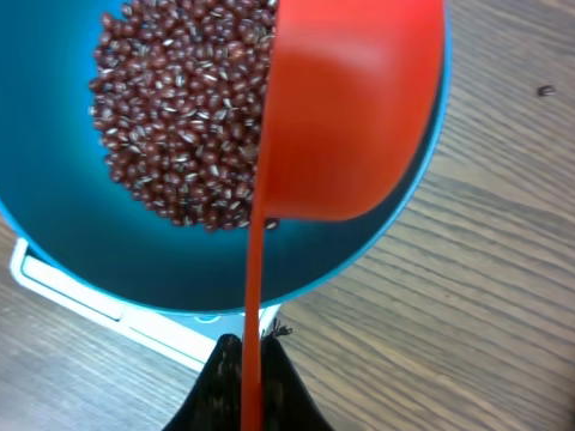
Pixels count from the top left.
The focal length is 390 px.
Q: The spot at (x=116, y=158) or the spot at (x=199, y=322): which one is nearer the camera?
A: The spot at (x=116, y=158).
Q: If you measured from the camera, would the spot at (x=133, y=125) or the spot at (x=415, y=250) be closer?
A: The spot at (x=133, y=125).
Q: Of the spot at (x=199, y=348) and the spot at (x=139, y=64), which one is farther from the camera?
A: The spot at (x=199, y=348).
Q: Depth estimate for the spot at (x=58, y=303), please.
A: Approx. 9.3 inches.
